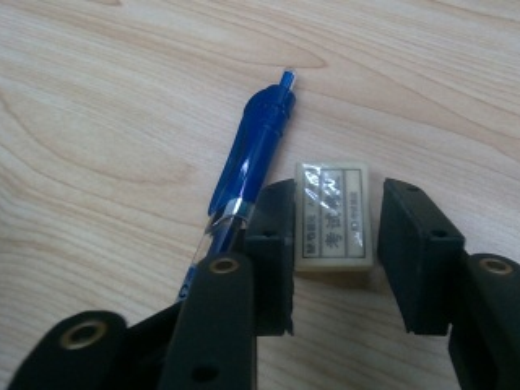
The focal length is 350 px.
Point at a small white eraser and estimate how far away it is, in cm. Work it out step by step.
Position in the image: (333, 247)
Opposite edges: (333, 163), (333, 270)
Apparent size = 270 - 163 = 107 px
Physical size ≈ 2.9 cm
Distance = focal length * physical size / apparent size = 350 * 2.9 / 107 = 9.5 cm
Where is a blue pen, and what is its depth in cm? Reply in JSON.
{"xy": [272, 103], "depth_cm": 12.2}
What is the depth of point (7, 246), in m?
0.12
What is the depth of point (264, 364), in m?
0.10
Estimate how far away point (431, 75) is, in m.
0.13
